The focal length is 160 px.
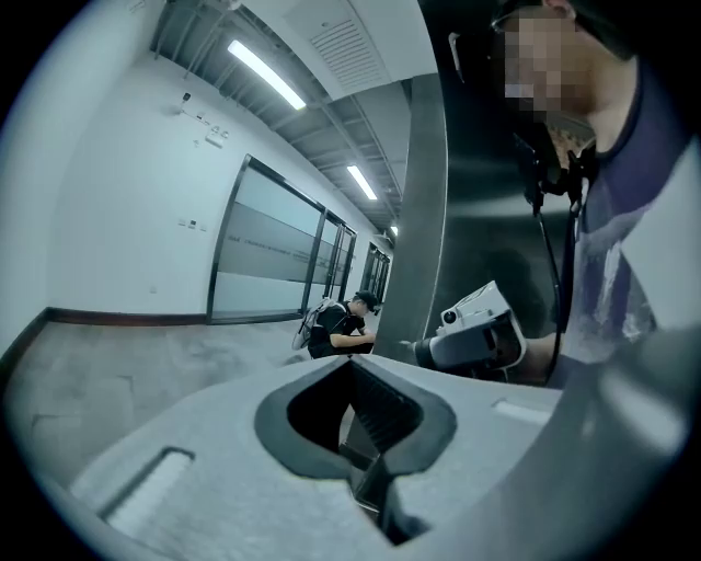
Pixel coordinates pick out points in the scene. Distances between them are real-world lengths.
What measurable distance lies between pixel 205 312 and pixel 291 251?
1.87 meters

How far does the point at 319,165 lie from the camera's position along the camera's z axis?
3.23 metres

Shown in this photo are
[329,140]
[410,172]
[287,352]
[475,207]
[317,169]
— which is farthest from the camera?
[317,169]

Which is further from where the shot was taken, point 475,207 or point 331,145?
point 331,145

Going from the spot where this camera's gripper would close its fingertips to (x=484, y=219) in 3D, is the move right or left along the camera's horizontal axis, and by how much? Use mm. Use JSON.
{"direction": "right", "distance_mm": 416}

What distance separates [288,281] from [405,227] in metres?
2.90

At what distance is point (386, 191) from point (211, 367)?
4.39 m

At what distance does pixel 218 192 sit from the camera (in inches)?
72.09

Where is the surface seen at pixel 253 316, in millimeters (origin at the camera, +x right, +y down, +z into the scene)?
(-1691, 695, 2590)

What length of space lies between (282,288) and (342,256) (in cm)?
180.8

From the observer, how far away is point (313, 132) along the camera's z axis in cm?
232.7

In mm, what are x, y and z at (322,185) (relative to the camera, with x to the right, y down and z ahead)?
(-660, -2101, 3531)

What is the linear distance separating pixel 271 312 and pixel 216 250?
1.49 metres

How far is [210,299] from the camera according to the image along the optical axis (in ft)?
6.42

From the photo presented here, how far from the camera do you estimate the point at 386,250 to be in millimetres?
4728

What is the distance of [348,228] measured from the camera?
4.38 meters

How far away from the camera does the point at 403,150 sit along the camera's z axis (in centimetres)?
225.8

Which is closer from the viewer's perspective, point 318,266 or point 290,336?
point 290,336

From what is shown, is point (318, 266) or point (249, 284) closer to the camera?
point (249, 284)

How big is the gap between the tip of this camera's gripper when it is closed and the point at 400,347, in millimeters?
671

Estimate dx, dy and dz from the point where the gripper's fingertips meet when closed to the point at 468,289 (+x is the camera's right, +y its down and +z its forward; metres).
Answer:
(0.347, -0.012, 0.330)

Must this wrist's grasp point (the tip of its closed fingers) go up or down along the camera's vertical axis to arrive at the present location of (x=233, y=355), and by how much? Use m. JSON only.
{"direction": "down", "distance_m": 0.842}

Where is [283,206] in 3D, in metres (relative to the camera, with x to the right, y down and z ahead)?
(-1.268, -1.303, 2.832)

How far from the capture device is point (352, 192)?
157.03 inches

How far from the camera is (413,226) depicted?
0.73m

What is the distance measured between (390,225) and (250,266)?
12.586 ft

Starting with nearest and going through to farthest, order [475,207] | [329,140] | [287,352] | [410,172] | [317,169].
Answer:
[475,207] < [410,172] < [287,352] < [329,140] < [317,169]
